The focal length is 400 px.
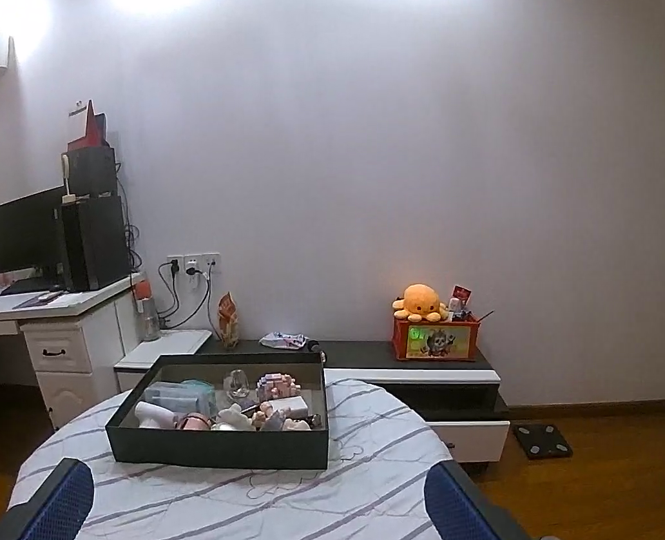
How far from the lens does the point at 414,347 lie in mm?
1479

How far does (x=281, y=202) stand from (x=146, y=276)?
2.255 feet

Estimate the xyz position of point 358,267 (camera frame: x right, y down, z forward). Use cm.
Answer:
(10.8, -1.1, 165.2)

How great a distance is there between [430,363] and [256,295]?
77.6cm

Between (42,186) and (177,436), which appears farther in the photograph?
(42,186)

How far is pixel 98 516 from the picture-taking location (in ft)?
0.999

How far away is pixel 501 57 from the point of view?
1489mm

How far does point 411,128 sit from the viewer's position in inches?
61.05

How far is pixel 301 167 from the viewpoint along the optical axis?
5.199 feet

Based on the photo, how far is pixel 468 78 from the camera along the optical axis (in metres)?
1.509

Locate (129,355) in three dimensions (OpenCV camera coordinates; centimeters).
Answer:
(-82.2, 32.9, 143.5)

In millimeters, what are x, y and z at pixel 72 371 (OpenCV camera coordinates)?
(-934, 338, 1179)

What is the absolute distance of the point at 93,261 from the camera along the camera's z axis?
1.336m

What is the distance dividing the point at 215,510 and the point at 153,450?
4.75 inches

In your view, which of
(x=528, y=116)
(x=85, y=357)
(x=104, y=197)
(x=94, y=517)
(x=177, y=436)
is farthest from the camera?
(x=528, y=116)

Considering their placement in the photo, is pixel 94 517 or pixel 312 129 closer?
pixel 94 517

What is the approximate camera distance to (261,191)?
5.250 ft

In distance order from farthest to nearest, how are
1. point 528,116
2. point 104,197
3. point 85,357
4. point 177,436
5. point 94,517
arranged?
point 528,116 → point 104,197 → point 85,357 → point 177,436 → point 94,517

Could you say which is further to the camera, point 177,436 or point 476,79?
point 476,79

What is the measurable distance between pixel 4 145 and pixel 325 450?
226.8 cm

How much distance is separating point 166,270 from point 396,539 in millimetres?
1585

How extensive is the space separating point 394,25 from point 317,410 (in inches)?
63.39

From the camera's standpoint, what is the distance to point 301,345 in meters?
1.574
